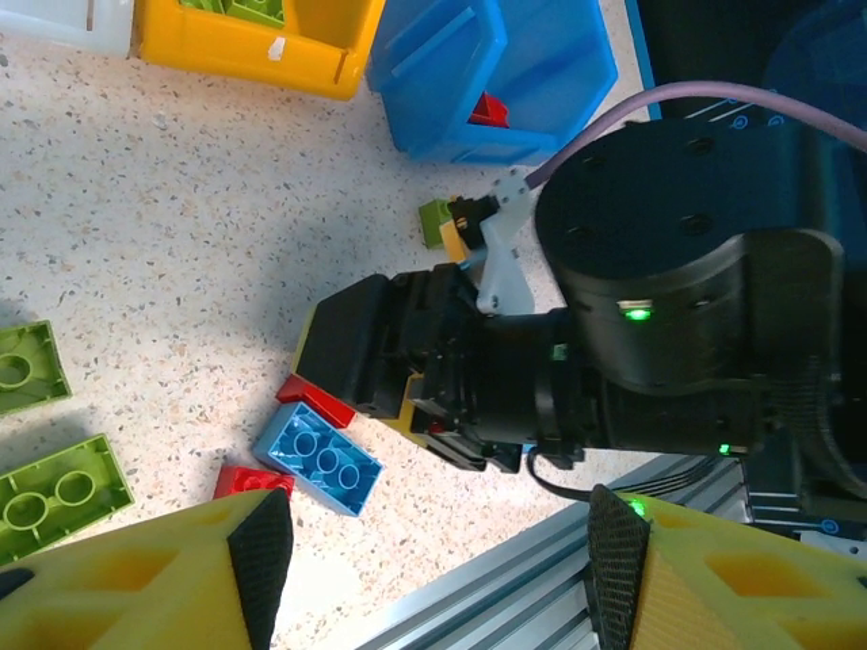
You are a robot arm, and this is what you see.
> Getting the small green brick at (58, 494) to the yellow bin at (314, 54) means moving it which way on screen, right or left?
right
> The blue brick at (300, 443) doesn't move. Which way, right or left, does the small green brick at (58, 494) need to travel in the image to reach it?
right
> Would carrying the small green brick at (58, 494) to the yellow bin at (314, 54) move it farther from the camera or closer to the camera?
farther
